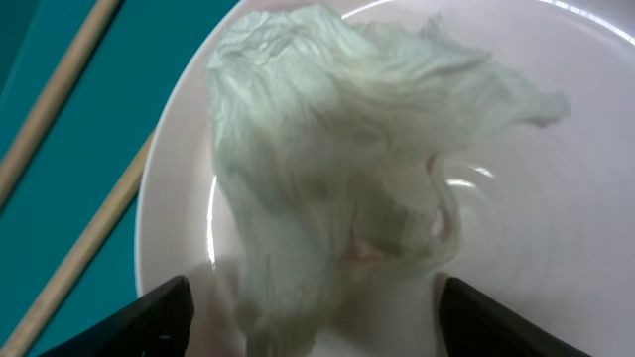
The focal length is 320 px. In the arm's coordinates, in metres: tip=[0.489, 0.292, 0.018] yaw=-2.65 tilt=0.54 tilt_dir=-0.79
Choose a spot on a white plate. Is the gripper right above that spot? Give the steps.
White plate: pixel (543, 181)
Going straight down, the gripper lands at: (317, 289)
Error right in the image ≈ 0.067 m
Error up in the image ≈ 0.033 m
Image right, in the arm's axes = (cos(yaw), sin(yaw)) = (cos(-2.65), sin(-2.65)) = (-0.882, -0.472)
Image up, in the arm's axes = (-sin(yaw), cos(yaw)) = (0.472, -0.882)
Move = error right * image right + error up * image up = 0.067 * (-0.882, -0.472) + 0.033 * (0.472, -0.882) = (-0.044, -0.061) m
Target = tip + move = (0.489, 0.292) + (-0.044, -0.061) = (0.445, 0.231) m
Distance to move = sqrt((-0.044)^2 + (-0.061)^2) = 0.075 m
Lined up (within 0.02 m)? 0.075 >= 0.02, so no
